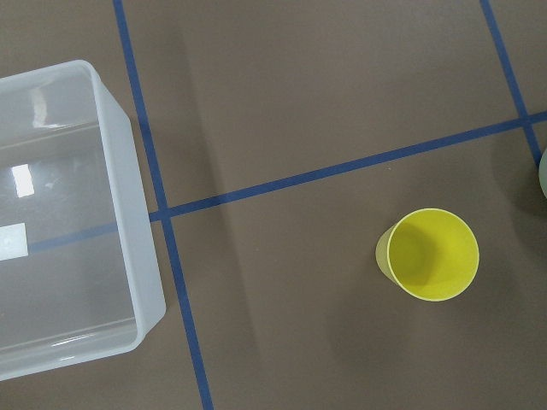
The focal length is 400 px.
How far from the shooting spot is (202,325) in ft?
1.370

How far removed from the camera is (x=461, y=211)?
427 millimetres

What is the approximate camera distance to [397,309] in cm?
41.7

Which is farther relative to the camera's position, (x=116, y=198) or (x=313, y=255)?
(x=313, y=255)

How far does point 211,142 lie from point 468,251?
0.278 meters

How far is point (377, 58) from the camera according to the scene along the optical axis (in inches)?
17.61

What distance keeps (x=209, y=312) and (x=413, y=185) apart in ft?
0.842

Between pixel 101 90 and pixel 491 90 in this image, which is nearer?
pixel 101 90

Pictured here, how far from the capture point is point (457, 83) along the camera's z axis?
1.453 feet

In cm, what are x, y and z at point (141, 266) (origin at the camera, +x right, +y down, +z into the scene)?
(-12.0, 5.3, 36.0)

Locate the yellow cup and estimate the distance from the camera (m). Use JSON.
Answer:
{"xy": [431, 254], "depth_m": 0.398}

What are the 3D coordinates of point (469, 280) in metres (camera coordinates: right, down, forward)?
(0.162, 0.061, 0.329)

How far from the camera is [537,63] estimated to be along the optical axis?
44.4 cm

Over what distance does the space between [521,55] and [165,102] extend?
404 mm

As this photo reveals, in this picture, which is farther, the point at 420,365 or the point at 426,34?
the point at 426,34

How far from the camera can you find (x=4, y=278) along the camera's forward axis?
42.5 centimetres

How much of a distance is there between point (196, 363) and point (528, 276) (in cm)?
36.1

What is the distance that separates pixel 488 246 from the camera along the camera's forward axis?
16.65 inches
